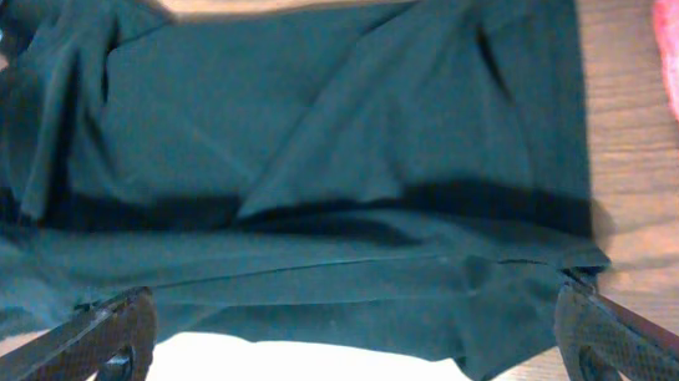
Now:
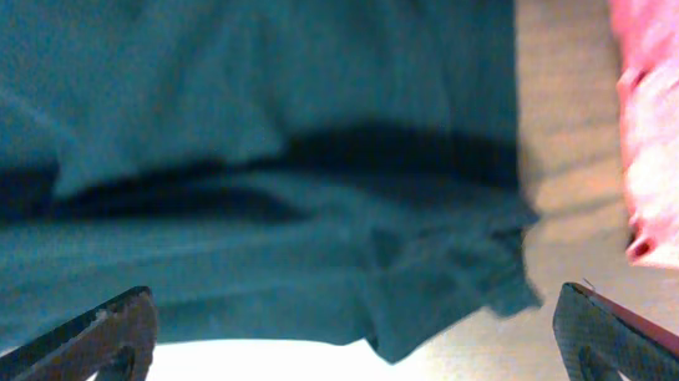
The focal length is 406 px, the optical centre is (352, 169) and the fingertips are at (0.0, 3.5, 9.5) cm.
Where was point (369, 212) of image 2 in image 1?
[465, 243]
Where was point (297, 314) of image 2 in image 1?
[401, 328]
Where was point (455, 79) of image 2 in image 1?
[536, 149]
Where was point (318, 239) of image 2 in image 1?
[423, 262]
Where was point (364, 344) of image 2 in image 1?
[452, 362]
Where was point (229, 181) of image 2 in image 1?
[361, 213]
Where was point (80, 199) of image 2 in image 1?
[255, 221]
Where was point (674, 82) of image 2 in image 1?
out of view
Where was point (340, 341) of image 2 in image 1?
[432, 358]
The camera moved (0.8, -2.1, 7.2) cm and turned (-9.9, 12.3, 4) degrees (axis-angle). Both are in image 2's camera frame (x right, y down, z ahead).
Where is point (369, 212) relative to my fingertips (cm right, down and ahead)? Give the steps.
In image 1: (465, 243)
Lens distortion: small
Without the rotation = (465, 243) rotated by (9.9, -12.3, -4) degrees = (376, 166)
Parallax in y = 166 - 212 = -46 px
Pixels from centre = 166 - 169 = -3 px
Depth = (focal length × move down - pixels from centre × move ahead) / parallax = (406 × (-2.1) - (-3) × 7.2) / (-46) = (-852.6 - (-21.6)) / (-46) = -831 / (-46) = 18.1 cm
Right of the camera = (x - centre x) × depth / focal length = (369 - 352) × 18.1 / 406 = 0.8 cm
Down from the camera = (y - centre y) × depth / focal length = (212 - 169) × 18.1 / 406 = 1.9 cm
From the fingertips = (right, down, depth) - fingertips = (0.8, 1.9, 18.1) - (0.0, 3.5, 9.5) = (0.8, -1.6, 8.6) cm
Would the fingertips close on that exact spot? no
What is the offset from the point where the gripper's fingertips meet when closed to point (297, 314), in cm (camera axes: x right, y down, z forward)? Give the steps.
In image 1: (401, 328)
Lens distortion: small
Without the rotation = (401, 328) rotated by (9.9, -12.3, -4) degrees = (321, 250)
Parallax in y = 250 - 314 = -64 px
Pixels from centre = 250 - 169 = 81 px
Depth = (focal length × move down - pixels from centre × move ahead) / parallax = (406 × (-2.1) - 81 × 7.2) / (-64) = (-852.6 - 583.2) / (-64) = -1435.8 / (-64) = 22.4 cm
Right of the camera = (x - centre x) × depth / focal length = (297 - 352) × 22.4 / 406 = -3.0 cm
Down from the camera = (y - centre y) × depth / focal length = (314 - 169) × 22.4 / 406 = 8.0 cm
From the fingertips = (right, down, depth) - fingertips = (-3.0, 8.0, 22.4) - (0.0, 3.5, 9.5) = (-3.0, 4.5, 12.9) cm
Would the fingertips close on that exact spot? no
